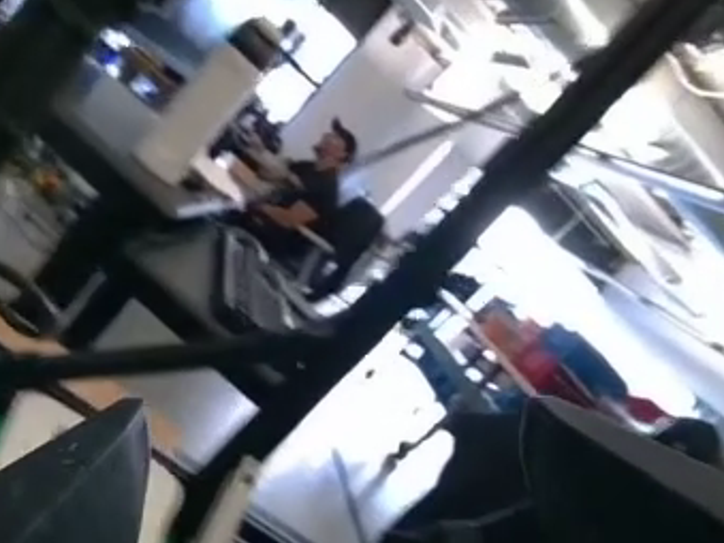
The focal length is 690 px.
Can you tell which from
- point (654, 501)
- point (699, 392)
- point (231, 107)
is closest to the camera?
point (654, 501)

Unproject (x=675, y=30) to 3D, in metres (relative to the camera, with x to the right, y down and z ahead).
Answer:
(0.214, -0.165, 0.522)

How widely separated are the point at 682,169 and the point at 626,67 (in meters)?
3.843

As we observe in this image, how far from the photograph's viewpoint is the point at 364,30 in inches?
185.62

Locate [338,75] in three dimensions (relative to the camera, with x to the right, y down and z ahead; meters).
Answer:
(-0.171, -1.264, 4.608)

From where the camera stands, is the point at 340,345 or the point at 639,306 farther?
the point at 639,306

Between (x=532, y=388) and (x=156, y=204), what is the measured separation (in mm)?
3084

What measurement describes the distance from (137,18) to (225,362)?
28.7cm

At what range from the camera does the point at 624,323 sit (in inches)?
184.20

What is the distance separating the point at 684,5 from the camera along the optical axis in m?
0.517

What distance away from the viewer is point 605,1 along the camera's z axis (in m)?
3.970

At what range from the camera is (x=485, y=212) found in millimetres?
553

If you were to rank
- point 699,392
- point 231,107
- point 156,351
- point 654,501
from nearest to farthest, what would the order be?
point 654,501
point 156,351
point 231,107
point 699,392

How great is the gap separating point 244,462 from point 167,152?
53.2 centimetres

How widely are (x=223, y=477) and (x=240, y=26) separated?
612 mm

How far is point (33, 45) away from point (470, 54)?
15.206ft

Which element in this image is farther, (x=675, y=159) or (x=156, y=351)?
(x=675, y=159)

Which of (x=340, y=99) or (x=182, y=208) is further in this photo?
(x=340, y=99)

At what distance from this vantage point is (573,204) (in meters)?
4.643

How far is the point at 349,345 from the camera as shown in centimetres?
57.2

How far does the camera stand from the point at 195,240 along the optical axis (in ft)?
4.058

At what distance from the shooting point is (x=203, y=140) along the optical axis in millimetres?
969

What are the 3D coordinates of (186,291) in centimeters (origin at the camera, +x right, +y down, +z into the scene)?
(-25.3, 2.9, 97.2)
